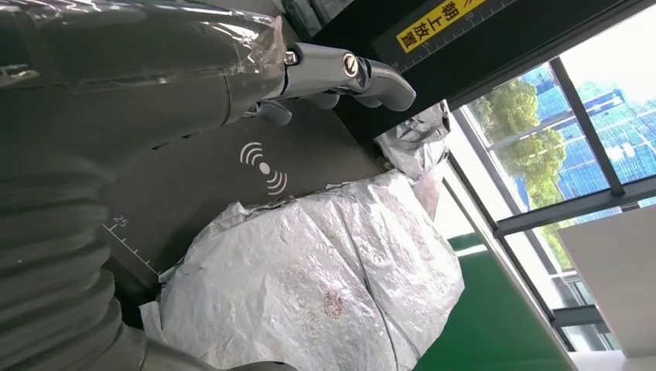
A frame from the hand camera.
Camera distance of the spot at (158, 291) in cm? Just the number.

20.8

